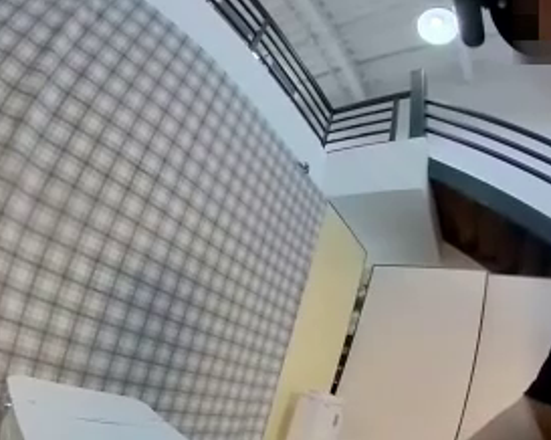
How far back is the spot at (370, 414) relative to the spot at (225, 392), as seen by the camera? 67.8 cm farther.
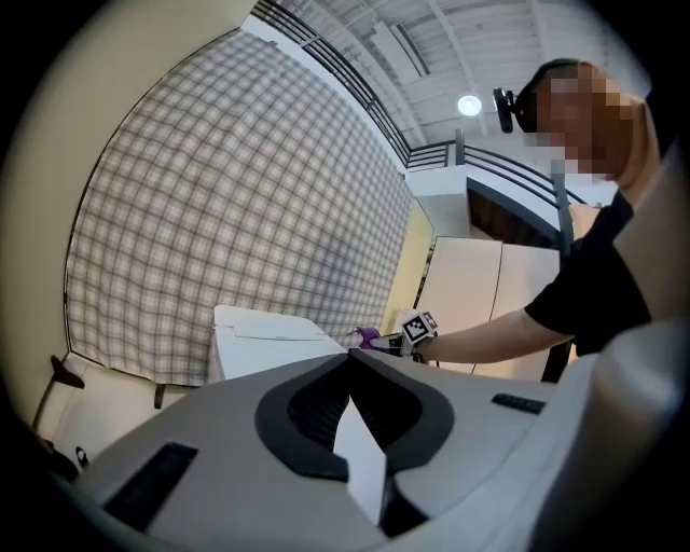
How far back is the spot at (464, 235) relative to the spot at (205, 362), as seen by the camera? 236.5 cm farther.
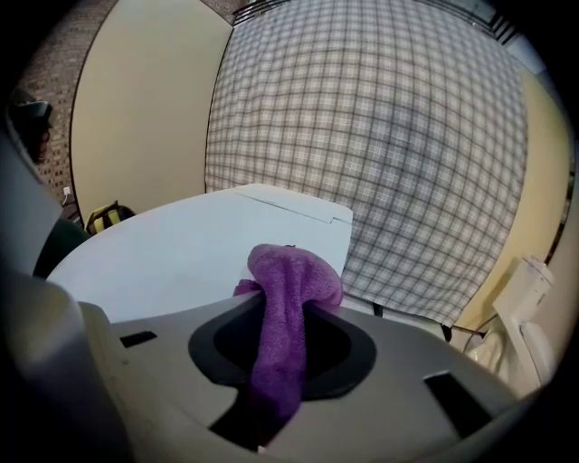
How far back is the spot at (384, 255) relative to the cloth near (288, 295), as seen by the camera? 45.1 cm farther.
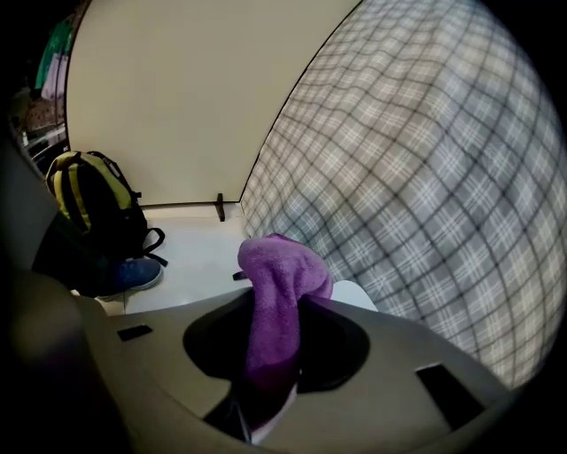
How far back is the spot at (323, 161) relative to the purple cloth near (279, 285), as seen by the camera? 26.1 cm farther.
